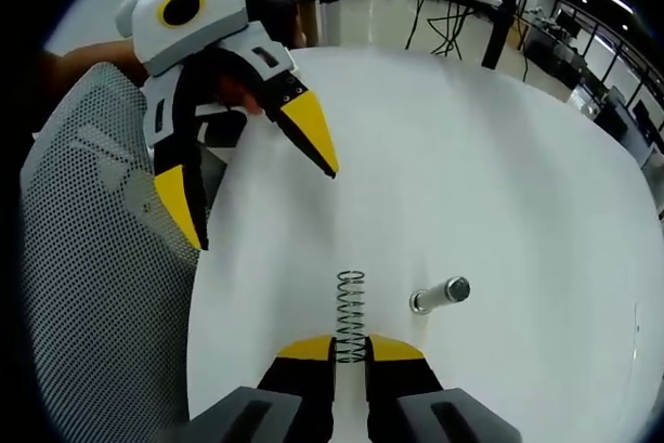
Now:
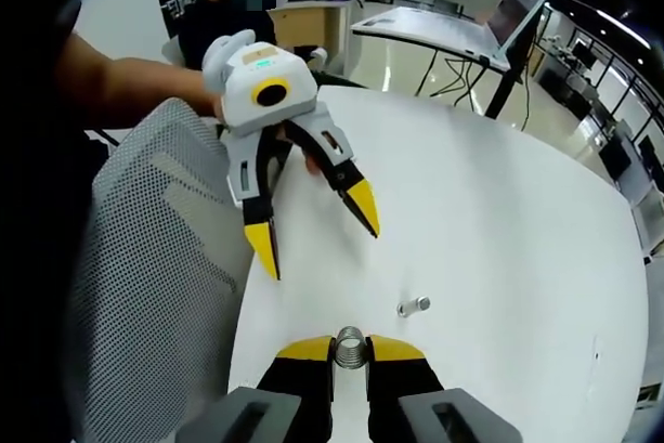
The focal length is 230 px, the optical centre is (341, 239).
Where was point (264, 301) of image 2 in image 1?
[215, 301]
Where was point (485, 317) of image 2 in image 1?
[531, 299]
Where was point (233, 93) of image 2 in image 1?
[137, 17]
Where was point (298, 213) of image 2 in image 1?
[258, 179]
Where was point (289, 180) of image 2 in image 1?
[250, 142]
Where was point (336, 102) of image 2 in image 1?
[309, 61]
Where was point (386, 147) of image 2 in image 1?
[371, 94]
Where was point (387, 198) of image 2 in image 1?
[377, 147]
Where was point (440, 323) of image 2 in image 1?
[473, 314]
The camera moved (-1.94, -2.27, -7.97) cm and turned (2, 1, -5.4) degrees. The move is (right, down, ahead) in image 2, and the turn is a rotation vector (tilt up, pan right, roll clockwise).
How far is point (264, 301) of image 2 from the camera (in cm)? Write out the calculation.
Same point in image 1: (215, 301)
Lens distortion: too large to triangulate
Depth ≈ 22.3 cm
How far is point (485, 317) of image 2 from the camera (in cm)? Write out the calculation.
Same point in image 1: (531, 299)
Lens distortion: too large to triangulate
Depth ≈ 21.3 cm
